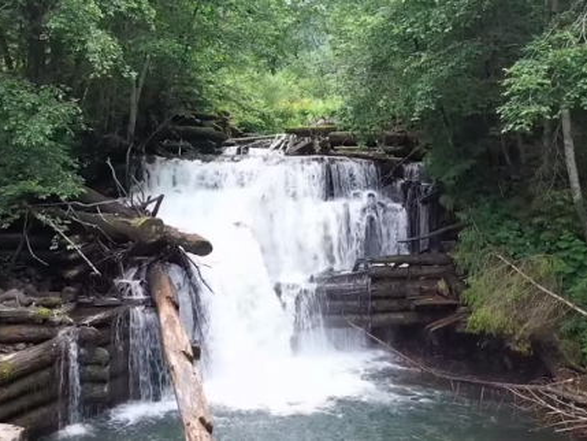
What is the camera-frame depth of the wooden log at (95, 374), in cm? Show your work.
Edges: (80, 373), (110, 373)
True span parallel to the image plane ≈ 39.9 cm
Span in pixels = 110 − 80 = 30 px
Focal length ≈ 630 px
Distance from the camera = focal length × true span ÷ span in pixels = 630 × 39.9 ÷ 30 = 837.9 cm
